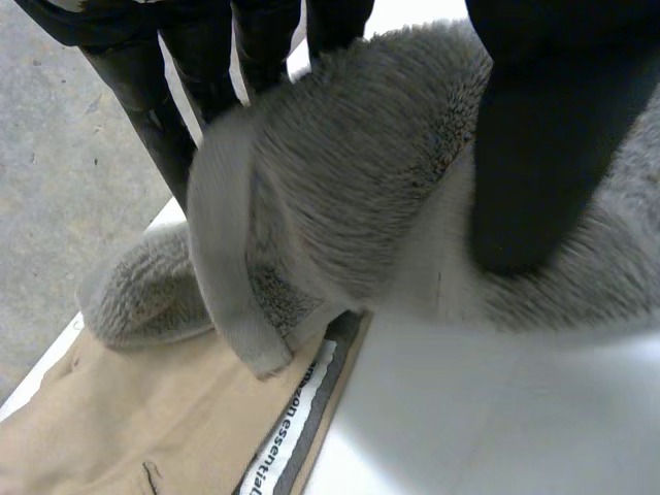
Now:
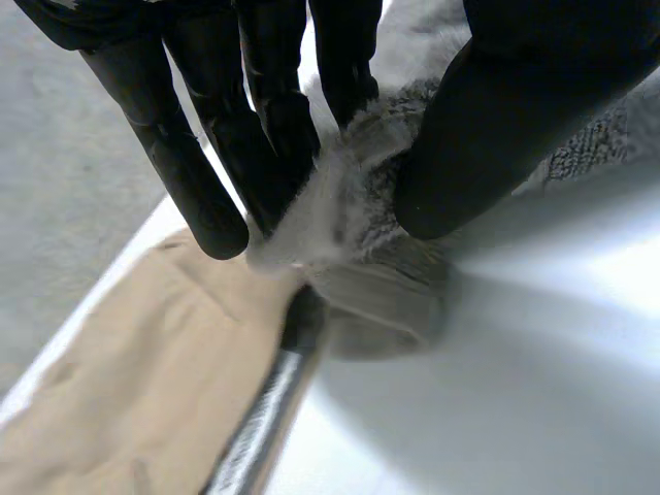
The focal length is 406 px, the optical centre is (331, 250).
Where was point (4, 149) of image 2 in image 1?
[11, 139]
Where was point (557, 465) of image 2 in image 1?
out of view
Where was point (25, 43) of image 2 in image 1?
[35, 31]
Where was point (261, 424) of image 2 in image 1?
[297, 423]
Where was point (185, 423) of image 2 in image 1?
[204, 422]
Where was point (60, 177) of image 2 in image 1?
[68, 170]
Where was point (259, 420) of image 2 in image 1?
[294, 418]
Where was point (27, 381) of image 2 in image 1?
[29, 382]
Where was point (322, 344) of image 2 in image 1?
[367, 330]
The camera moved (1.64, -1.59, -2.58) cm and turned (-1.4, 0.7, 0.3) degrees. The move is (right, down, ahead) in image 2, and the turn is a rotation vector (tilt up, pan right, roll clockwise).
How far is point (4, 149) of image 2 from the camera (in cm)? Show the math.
Match in image 1: (11, 139)
Lens distortion: small
With the camera's turn undone = (11, 139) rotated by (1.4, -0.7, -0.3) degrees = (0, 129)
Parallax in y = 129 - 149 = -20 px
Pixels from centre = 129 - 250 = -121 px
Depth = (focal length * move down - pixels from centre * move ahead) / parallax = (406 * (-1.59) - (-121) * (-2.58)) / (-20) = (-645.54 - 312.18) / (-20) = -957.72 / (-20) = 47.9 cm
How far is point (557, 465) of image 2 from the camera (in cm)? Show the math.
Match in image 1: out of view, so can't triangulate
Estimated depth ~ 11.2 cm
